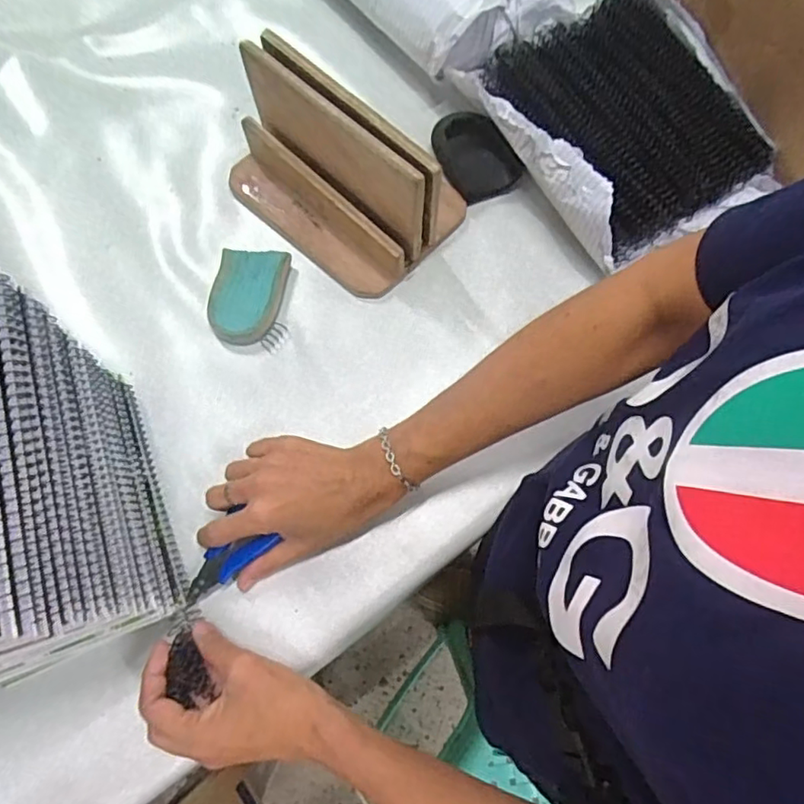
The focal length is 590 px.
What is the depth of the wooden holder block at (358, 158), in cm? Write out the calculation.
Edges: (238, 45), (459, 227)
True size ≈ 25.0 cm
Apparent size = sqrt((459 - 238)^2 + (227 - 45)^2) = 286 px
Distance from the camera = focal length * true size / apparent size = 590 * 25.0 / 286 = 51.6 cm
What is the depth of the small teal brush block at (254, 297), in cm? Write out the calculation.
Edges: (247, 251), (247, 347)
True size ≈ 8.7 cm
Apparent size = 347 - 251 = 96 px
Distance from the camera = focal length * true size / apparent size = 590 * 8.7 / 96 = 53.5 cm
